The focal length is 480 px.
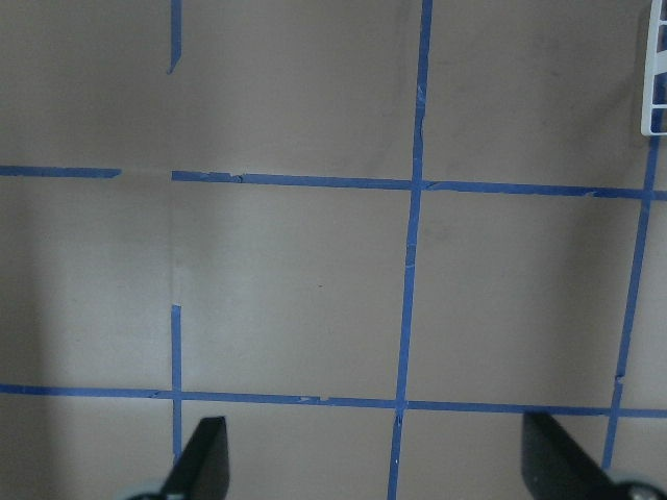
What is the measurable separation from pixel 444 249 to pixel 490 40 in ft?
0.69

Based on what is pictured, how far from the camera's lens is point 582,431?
0.54 m

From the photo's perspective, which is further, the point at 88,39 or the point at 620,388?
the point at 620,388

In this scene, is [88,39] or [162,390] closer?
[88,39]

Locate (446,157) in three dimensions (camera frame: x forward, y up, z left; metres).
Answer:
(0.494, 0.094, -0.113)

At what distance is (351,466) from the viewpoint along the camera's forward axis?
21.65 inches

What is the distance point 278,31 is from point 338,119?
102 millimetres

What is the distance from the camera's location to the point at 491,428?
54.1cm

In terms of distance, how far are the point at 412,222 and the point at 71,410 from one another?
43.2cm

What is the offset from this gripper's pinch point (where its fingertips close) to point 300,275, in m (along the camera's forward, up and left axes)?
(0.355, 0.031, 0.049)

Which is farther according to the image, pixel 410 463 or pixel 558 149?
pixel 410 463

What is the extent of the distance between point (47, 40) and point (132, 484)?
488 millimetres

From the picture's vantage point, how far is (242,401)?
53.8 centimetres

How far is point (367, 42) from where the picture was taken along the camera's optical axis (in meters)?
0.48

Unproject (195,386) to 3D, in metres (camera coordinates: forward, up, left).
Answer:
(0.536, -0.151, 0.155)

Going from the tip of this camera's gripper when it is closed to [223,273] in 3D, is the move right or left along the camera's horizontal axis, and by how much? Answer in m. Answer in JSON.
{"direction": "left", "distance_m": 0.131}

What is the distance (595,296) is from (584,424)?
0.483ft

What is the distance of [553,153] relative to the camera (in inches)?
19.39

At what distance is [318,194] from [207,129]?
0.13 meters

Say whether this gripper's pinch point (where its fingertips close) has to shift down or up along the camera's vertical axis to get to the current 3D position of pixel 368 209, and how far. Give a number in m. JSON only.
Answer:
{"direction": "up", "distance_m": 0.099}

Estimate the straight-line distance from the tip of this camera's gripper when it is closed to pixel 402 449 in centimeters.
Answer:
42.5

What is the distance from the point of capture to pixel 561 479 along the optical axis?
0.12 meters

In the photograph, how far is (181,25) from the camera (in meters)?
0.47

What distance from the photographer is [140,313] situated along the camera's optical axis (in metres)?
0.52

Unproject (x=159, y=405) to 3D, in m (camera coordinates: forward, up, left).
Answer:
(0.540, -0.174, 0.196)
